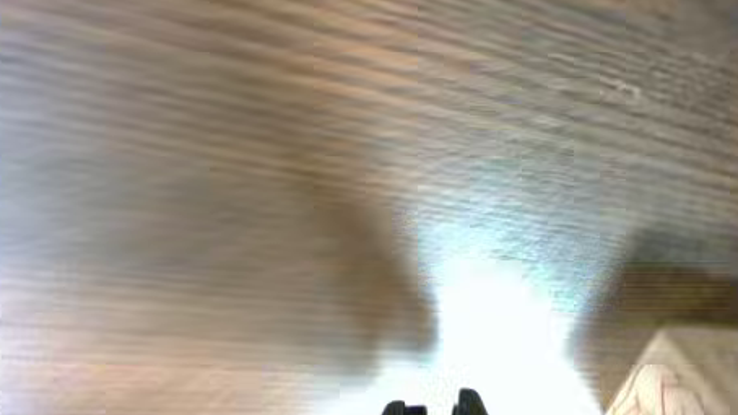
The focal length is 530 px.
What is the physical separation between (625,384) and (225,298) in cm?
8.7

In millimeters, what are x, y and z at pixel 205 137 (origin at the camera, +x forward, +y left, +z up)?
(76, 22, 10)

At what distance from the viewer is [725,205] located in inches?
3.73

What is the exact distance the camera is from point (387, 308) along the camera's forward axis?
9.4 cm

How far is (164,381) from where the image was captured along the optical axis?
9.5cm

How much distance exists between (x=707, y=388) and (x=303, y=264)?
76 millimetres

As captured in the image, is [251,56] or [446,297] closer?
[251,56]

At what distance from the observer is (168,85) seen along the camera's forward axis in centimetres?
7.2

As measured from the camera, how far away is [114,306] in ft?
0.284

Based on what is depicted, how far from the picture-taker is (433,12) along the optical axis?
72 millimetres

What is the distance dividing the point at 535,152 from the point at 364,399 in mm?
59

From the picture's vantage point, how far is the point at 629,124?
8.4 centimetres

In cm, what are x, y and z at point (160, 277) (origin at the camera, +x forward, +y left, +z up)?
(8.5, 3.2, -1.1)

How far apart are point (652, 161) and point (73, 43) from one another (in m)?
0.088

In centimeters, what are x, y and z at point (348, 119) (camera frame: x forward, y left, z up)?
(7.8, 0.3, 1.3)

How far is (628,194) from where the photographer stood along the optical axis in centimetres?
9.0

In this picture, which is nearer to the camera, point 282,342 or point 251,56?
point 251,56

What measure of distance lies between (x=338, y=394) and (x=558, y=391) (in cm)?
4.9

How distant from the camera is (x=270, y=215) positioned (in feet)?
0.271
